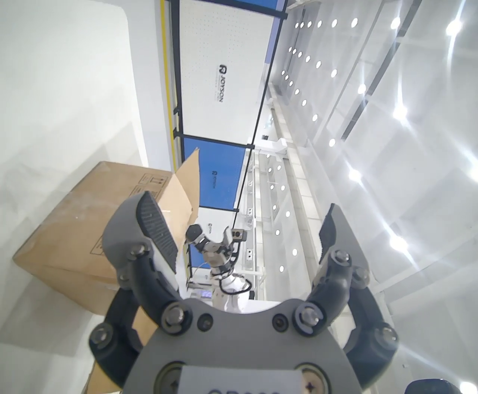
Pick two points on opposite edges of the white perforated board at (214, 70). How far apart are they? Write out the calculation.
Real size ~ 93.9 cm
Edge pixels: (180, 65), (260, 78)
Size in the image = sqrt((260 - 180)**2 + (78 - 65)**2) = 81 px
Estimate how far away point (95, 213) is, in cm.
28.0
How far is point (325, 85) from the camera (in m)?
5.54
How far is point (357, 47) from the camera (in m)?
4.37
